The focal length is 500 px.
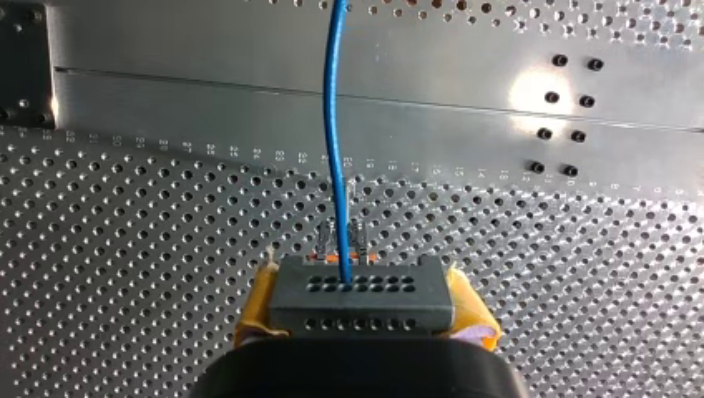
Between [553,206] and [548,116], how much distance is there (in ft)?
0.267

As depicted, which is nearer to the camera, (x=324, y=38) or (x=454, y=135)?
(x=324, y=38)

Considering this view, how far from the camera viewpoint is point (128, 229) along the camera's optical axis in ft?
1.496

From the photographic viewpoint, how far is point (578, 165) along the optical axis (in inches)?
17.44

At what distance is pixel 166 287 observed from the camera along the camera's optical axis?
0.474m

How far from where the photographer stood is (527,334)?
0.496 meters

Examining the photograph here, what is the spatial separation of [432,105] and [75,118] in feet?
0.994

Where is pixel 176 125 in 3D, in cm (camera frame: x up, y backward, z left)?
(7.5, -42.8, 15.1)

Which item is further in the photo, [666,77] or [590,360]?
[590,360]

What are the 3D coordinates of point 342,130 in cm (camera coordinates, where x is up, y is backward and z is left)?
(7.2, -43.2, 1.0)

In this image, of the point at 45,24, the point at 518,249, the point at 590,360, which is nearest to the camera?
the point at 45,24

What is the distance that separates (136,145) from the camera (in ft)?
1.420

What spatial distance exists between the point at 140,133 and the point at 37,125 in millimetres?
83

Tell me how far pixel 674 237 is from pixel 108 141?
1.694 ft

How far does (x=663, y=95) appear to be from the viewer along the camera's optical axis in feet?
1.395

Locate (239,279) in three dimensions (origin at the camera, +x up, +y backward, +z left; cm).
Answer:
(-6.3, -47.2, 10.8)

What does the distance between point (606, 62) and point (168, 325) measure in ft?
1.509

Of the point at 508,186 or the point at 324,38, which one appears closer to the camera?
the point at 324,38

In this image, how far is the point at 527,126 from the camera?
0.432 m

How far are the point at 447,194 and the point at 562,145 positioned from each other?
107 mm

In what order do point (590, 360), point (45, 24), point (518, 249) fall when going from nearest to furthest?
point (45, 24) < point (518, 249) < point (590, 360)

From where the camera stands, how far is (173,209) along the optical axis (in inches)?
17.74

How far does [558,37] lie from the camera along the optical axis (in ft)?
1.346
